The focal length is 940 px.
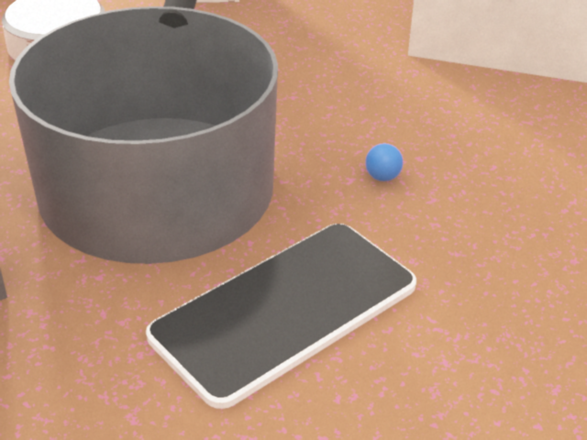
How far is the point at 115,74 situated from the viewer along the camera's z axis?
2.263 ft

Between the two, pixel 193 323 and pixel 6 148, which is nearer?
pixel 193 323

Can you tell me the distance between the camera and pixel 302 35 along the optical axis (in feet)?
2.741

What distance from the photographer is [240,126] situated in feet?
1.854

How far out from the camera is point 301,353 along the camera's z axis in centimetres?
53.3

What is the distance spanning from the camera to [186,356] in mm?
530

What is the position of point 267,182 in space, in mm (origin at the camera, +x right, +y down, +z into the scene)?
(-17, -25, 629)

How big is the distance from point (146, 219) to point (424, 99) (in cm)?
28.3

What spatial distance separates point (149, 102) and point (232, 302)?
0.710ft

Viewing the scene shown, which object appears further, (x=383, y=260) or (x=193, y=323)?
(x=383, y=260)

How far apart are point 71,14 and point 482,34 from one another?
13.47 inches

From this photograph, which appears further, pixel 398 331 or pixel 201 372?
pixel 398 331

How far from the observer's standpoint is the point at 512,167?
0.688 metres

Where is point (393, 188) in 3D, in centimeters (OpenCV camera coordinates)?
(7.1, -2.2, 66.6)

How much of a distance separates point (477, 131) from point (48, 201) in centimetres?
32.7

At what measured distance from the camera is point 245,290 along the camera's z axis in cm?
57.2

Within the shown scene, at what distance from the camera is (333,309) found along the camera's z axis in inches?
22.06
